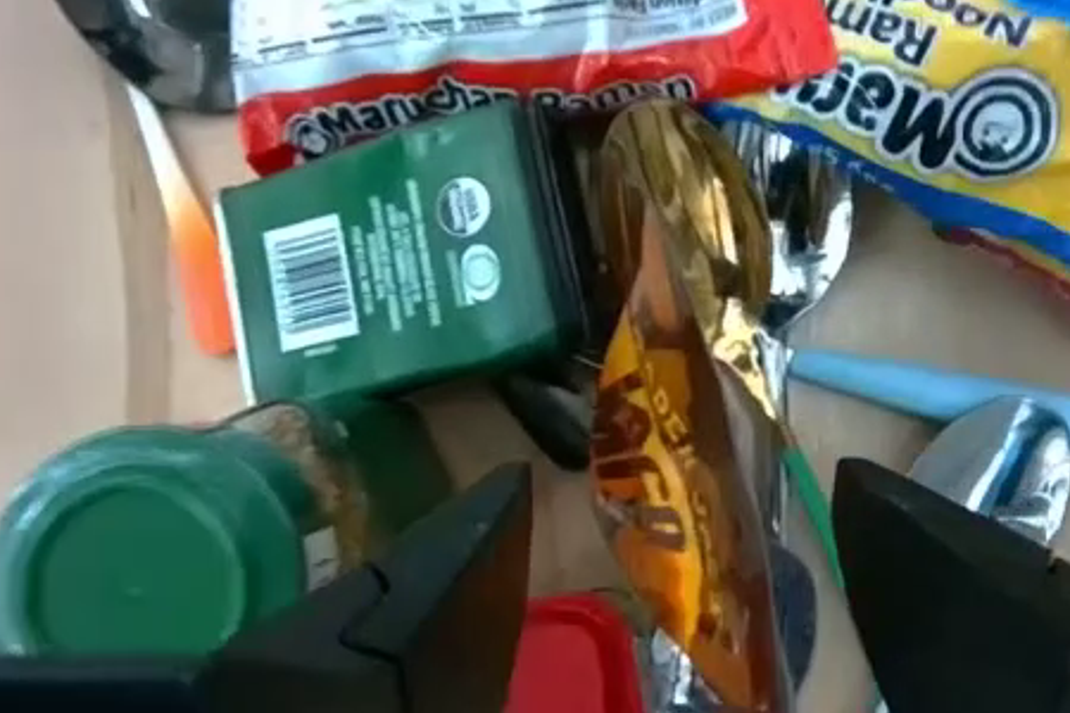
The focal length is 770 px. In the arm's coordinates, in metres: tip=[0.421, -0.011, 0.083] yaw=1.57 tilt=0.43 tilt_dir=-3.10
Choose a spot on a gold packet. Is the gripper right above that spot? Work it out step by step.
Gold packet: at (678, 419)
Spot straight below the gripper: (671, 472)
Offset right in the image: about 0.002 m
Offset up in the image: about 0.011 m
Image right, in the arm's axes = (cos(yaw), sin(yaw)) = (cos(1.57), sin(1.57)) = (0.001, 1.000)
Image up, in the arm's axes = (-sin(yaw), cos(yaw)) = (-1.000, 0.001)
Move = offset right * image right + offset up * image up = 0.002 * (0.001, 1.000) + 0.011 * (-1.000, 0.001) = (-0.011, 0.002) m
New position = tip + move = (0.421, -0.011) + (-0.011, 0.002) = (0.410, -0.009) m
Distance to move = sqrt((-0.011)^2 + 0.002^2) = 0.011 m
Lined up (within 0.02 m)? 0.011 < 0.02, so yes
